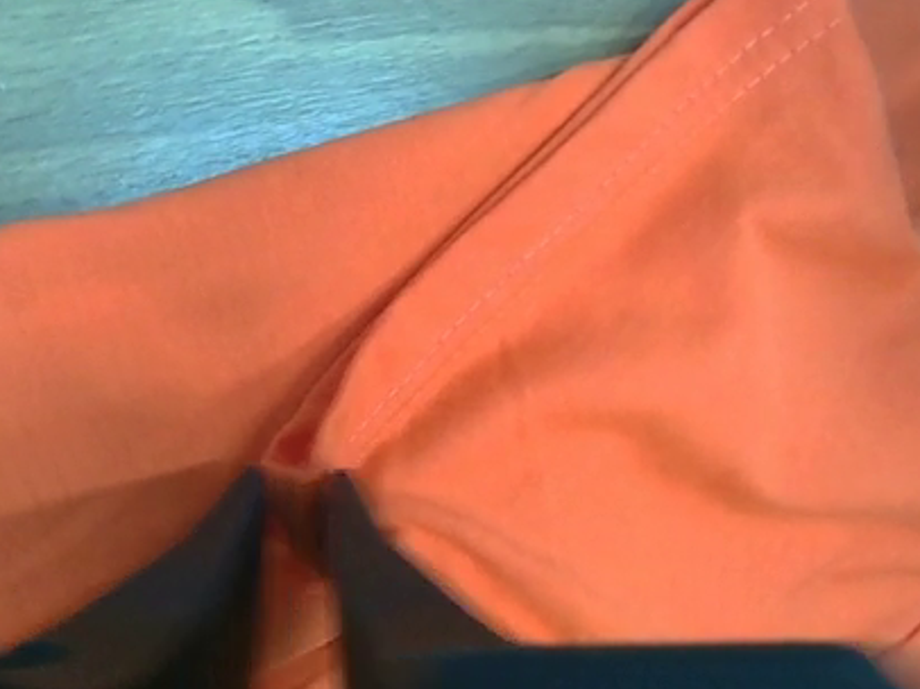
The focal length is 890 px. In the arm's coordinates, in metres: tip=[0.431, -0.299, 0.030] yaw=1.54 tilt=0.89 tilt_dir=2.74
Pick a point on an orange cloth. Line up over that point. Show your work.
Orange cloth: at (665, 334)
Going straight down, the gripper lands at: (295, 478)
Error right in the image ≈ 0.073 m
Error up in the image ≈ 0.023 m
Image right, in the arm's axes = (cos(yaw), sin(yaw)) = (cos(1.54), sin(1.54)) = (0.031, 1.000)
Image up, in the arm's axes = (-sin(yaw), cos(yaw)) = (-1.000, 0.031)
Move = error right · image right + error up · image up = 0.073 · (0.031, 1.000) + 0.023 · (-1.000, 0.031) = (-0.021, 0.074) m
Goal = tip + move = (0.431, -0.299) + (-0.021, 0.074) = (0.410, -0.225) m
Length of the move = √((-0.021)² + 0.074²) = 0.077 m
Lined up to begin with (within 0.02 m)? 0.077 ≥ 0.02, so no
